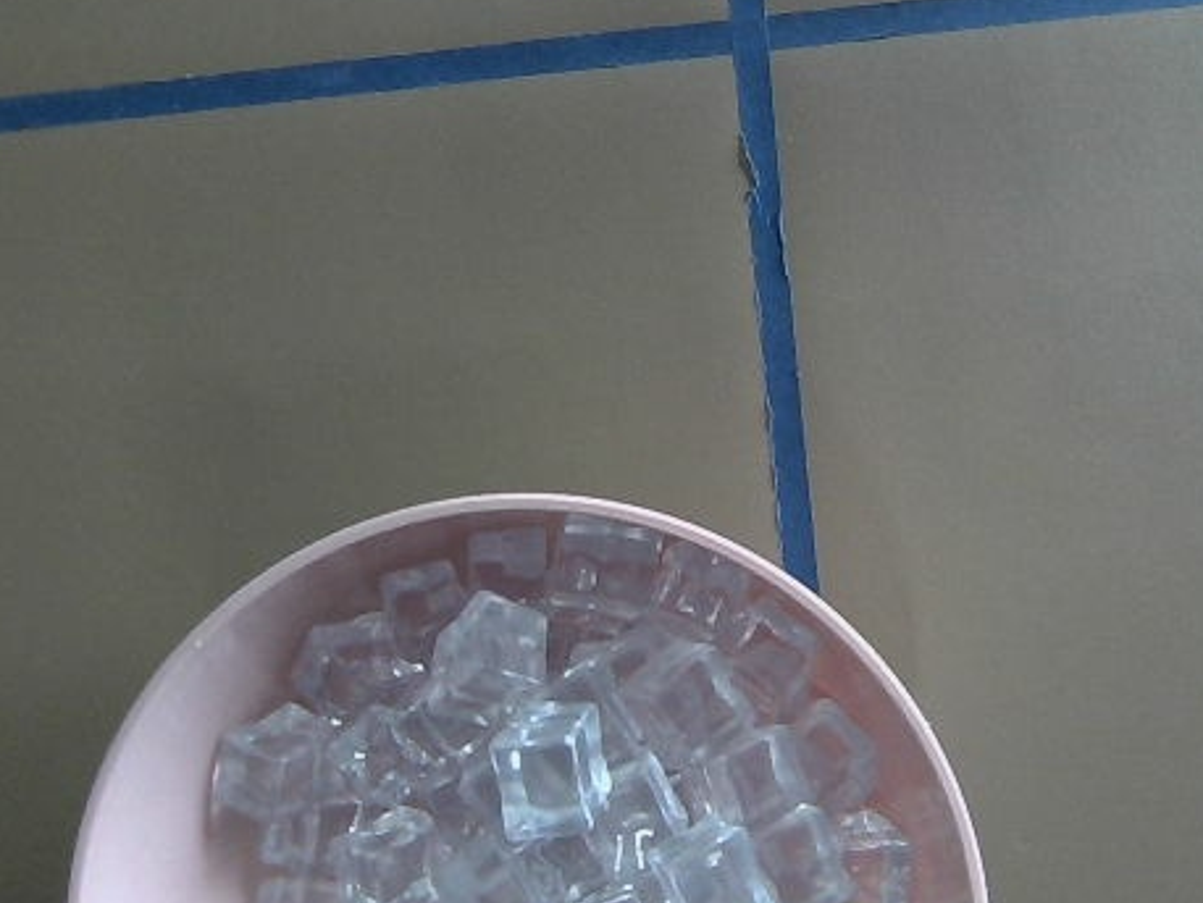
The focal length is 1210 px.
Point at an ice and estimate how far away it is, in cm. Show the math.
Position in the image: (552, 801)
Endpoints: (538, 701), (563, 835)
Size in pixels = √((563 - 538)² + (835 - 701)²) = 136 px
Actual size ≈ 3.1 cm
Depth = focal length · actual size / size in pixels = 1210 · 3.1 / 136 = 27.6 cm
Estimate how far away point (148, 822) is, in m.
0.284
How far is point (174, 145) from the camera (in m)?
0.357
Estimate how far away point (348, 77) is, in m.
0.355
